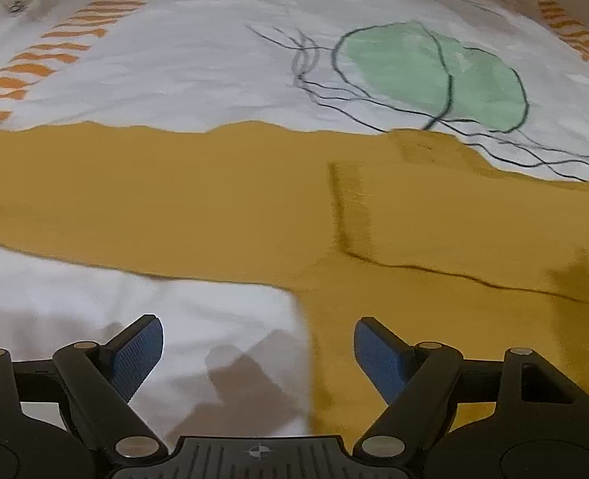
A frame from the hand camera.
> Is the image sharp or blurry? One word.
Blurry
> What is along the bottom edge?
Black gripper parts with dark blue-grey tips
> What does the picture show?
A mustard-yellow garment lies spread on a white patterned sheet, with black gripper parts along the bottom edge.
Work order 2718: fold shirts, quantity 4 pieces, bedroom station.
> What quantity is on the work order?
4 pieces
> Tell me the distance from the viewpoint to the bed sheet at 207,40.
Depth: 41.5 centimetres.
> Compare the depth of the spot at pixel 115,153 and the yellow shirt at 487,282; which is closer to the camera?
The yellow shirt at 487,282, it seems.
